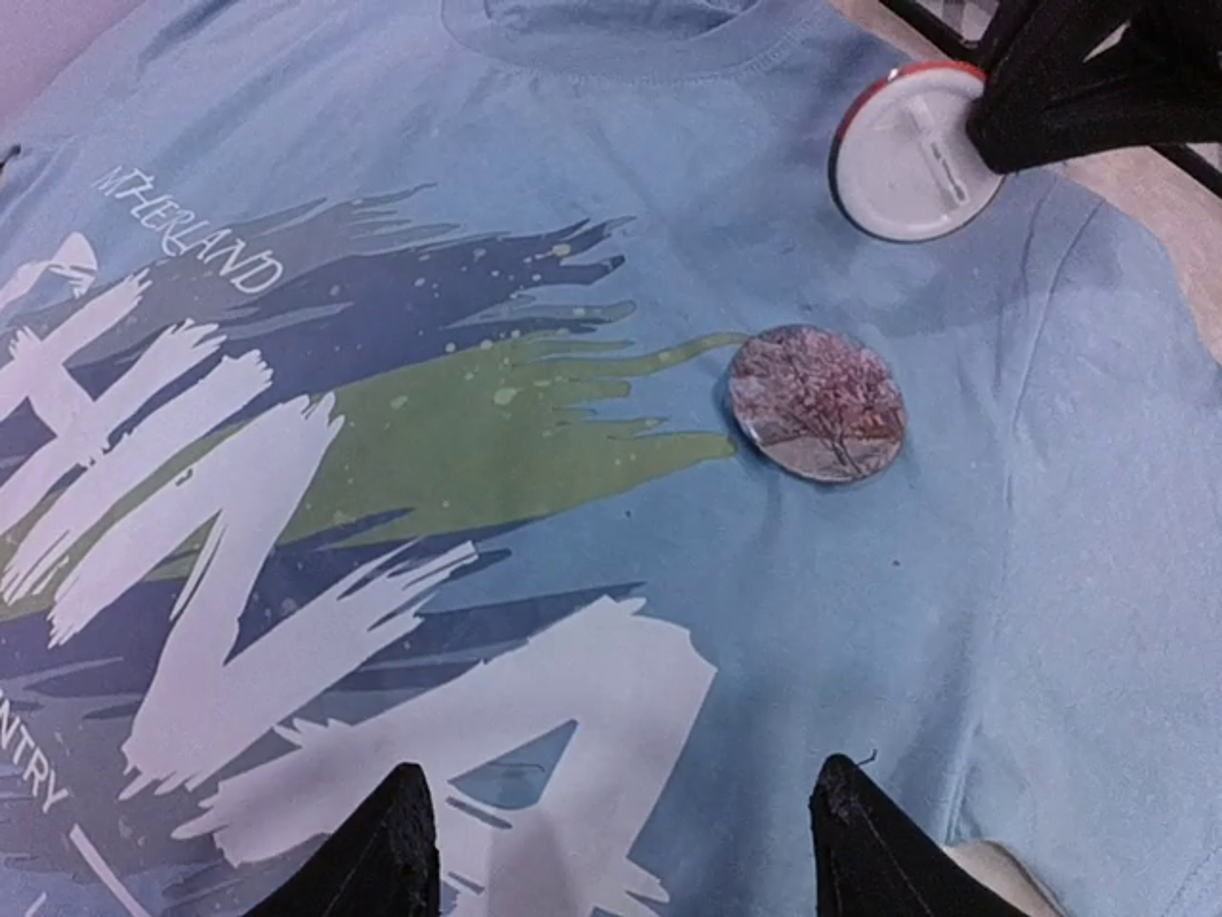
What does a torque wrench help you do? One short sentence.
It helps you tighten a bolt to a set torque.
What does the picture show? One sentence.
A blue T-shirt with a brushstroke print is laid out with a round badge on it, while another badge is held by a black gripper at the upper right.
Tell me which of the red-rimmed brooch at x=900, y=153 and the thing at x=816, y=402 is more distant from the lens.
The thing at x=816, y=402
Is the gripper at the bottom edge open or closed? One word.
Open
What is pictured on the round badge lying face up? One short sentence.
It shows a tree with pinkish blossoms or leaves.
